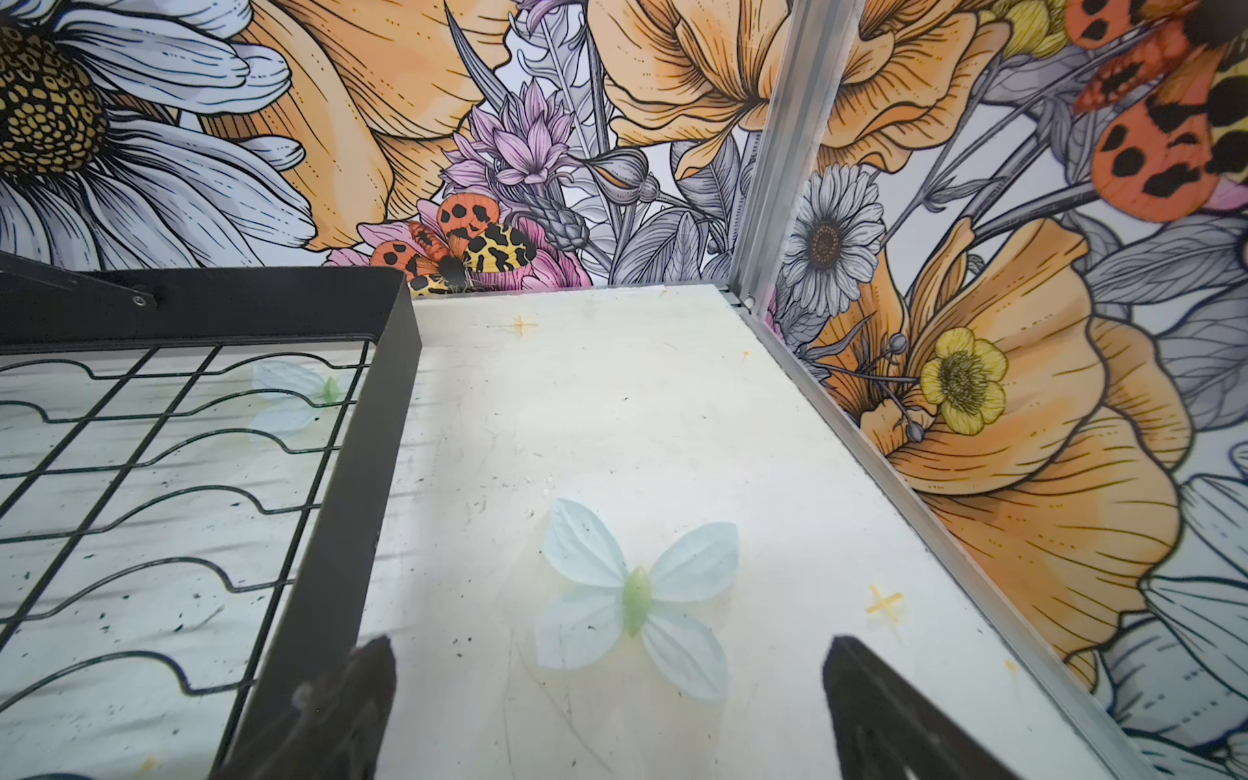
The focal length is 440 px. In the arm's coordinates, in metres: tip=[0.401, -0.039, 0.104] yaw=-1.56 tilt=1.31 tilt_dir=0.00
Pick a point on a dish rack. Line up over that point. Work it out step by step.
Dish rack: at (197, 480)
Going straight down, the gripper lands at: (592, 775)
Gap right in the image: about -0.211 m
Gap up in the image: about 0.113 m
Image right, in the arm's axes = (cos(yaw), sin(yaw)) = (cos(-1.56), sin(-1.56)) = (0.011, -1.000)
Image up, in the arm's axes = (-sin(yaw), cos(yaw)) = (1.000, 0.011)
Move = gap right * image right + gap up * image up = -0.211 * (0.011, -1.000) + 0.113 * (1.000, 0.011) = (0.111, 0.212) m
New position = tip + move = (0.401, -0.039) + (0.111, 0.212) = (0.512, 0.173) m
Distance to move = sqrt(0.111^2 + 0.212^2) = 0.239 m
Lined up already (within 0.02 m)? 0.239 >= 0.02, so no
